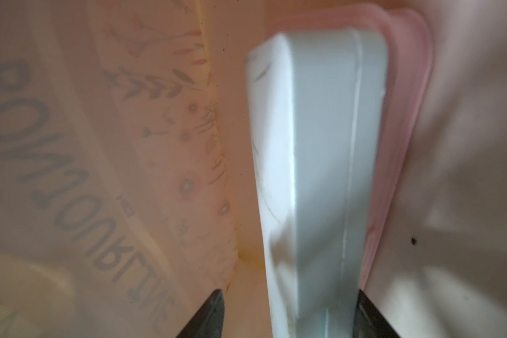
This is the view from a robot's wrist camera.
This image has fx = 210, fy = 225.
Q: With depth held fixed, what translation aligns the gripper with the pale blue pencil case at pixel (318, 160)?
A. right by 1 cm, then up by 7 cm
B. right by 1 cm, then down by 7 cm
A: A
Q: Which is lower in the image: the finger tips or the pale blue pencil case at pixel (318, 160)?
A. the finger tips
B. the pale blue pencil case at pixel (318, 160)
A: A
